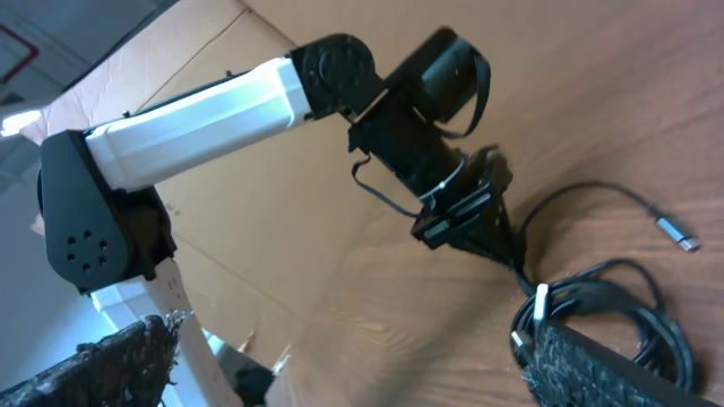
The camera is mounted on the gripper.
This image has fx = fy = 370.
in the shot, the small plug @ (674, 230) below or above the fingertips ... above
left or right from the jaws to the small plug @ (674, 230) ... right
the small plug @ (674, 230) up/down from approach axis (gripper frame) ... down 5.7 cm
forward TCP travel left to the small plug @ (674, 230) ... 16.1 cm
